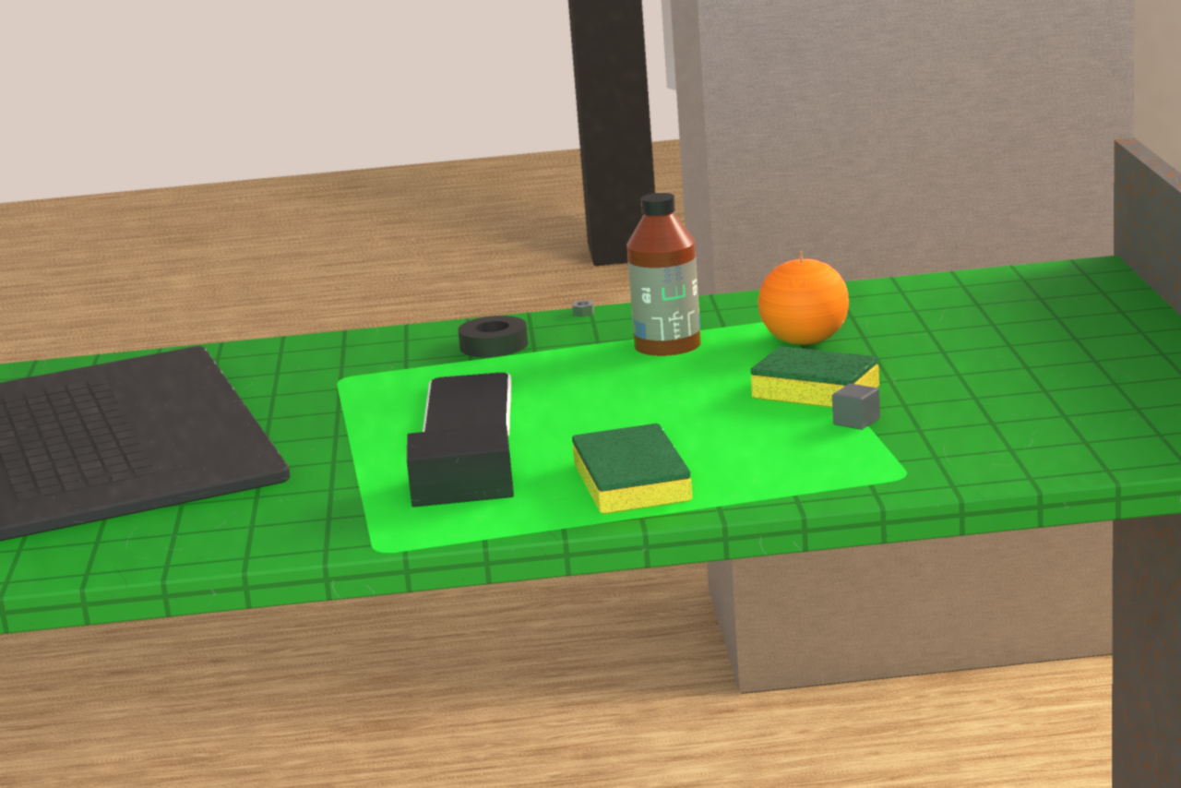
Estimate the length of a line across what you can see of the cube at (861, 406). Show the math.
True size ≈ 3.8 cm
Opposite edges: (832, 406), (879, 406)
Apparent size = 879 - 832 = 47 px
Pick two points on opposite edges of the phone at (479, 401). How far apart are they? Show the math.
True size ≈ 7.4 cm
Opposite edges: (427, 400), (509, 403)
Apparent size = √((509 - 427)² + (403 - 400)²) = 82 px
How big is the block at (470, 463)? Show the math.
True size ≈ 7.9 cm
Opposite edges: (408, 470), (510, 460)
Apparent size = √((510 - 408)² + (470 - 460)²) = 102 px
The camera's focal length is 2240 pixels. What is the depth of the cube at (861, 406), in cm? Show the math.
Depth = focal length · true size / apparent size = 2240 · 3.8 / 47 = 181.1 cm
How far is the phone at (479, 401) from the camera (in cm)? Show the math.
Depth = focal length · true size / apparent size = 2240 · 7.4 / 82 = 202.1 cm
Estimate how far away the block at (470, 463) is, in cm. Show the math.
Depth = focal length · true size / apparent size = 2240 · 7.9 / 102 = 173.5 cm
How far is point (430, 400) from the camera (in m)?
1.94
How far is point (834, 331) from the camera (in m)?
2.01
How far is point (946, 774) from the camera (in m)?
3.06
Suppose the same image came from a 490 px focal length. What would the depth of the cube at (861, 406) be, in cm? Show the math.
Depth = focal length · true size / apparent size = 490 · 3.8 / 47 = 39.6 cm
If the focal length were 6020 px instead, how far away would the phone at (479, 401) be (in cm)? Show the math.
Depth = focal length · true size / apparent size = 6020 · 7.4 / 82 = 543.3 cm
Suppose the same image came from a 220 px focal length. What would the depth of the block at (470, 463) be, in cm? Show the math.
Depth = focal length · true size / apparent size = 220 · 7.9 / 102 = 17.0 cm
